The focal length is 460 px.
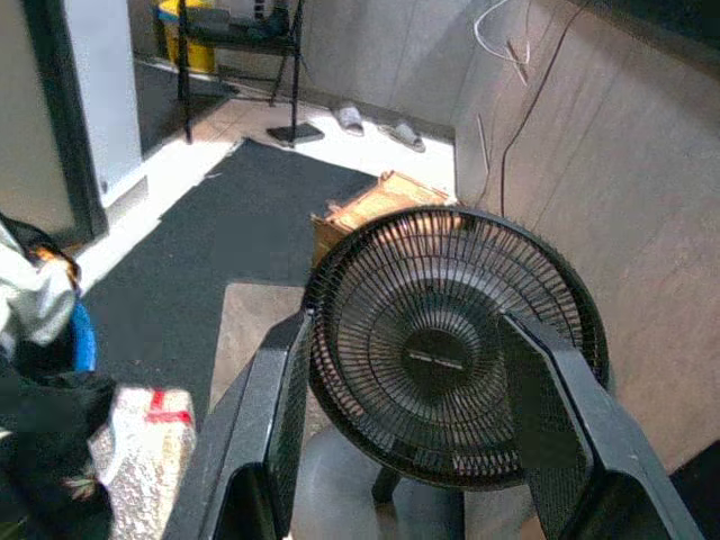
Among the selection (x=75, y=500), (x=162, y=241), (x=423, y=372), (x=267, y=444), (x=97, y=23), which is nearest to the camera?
(x=267, y=444)

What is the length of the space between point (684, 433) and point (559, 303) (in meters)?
0.139

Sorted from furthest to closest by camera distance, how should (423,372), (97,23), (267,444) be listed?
1. (97,23)
2. (423,372)
3. (267,444)

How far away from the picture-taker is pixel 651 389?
15.68 inches

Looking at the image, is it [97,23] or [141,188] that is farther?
[141,188]

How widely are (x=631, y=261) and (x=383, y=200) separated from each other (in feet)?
2.430

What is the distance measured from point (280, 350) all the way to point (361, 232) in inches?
15.25

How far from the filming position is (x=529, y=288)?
0.444 meters

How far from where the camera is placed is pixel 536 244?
428mm

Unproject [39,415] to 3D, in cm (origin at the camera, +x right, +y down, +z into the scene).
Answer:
(-18.6, 8.8, 26.4)

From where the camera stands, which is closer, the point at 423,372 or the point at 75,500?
the point at 75,500

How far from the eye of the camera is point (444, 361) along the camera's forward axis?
0.478 meters

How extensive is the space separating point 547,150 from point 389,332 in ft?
1.737

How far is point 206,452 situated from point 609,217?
0.583 meters

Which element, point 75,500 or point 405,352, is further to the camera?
point 405,352

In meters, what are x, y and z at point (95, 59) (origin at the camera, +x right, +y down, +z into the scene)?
(-0.571, -0.439, 0.981)

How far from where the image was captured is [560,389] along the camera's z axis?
7.9 centimetres

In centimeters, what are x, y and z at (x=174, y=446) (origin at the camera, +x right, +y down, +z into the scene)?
(-24.3, 23.8, 59.6)

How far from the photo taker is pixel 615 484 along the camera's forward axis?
66 mm

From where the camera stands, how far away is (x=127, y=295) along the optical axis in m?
1.039

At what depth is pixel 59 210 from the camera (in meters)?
1.059

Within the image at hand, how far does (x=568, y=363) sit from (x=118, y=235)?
128.3cm

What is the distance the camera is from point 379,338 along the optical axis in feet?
1.648
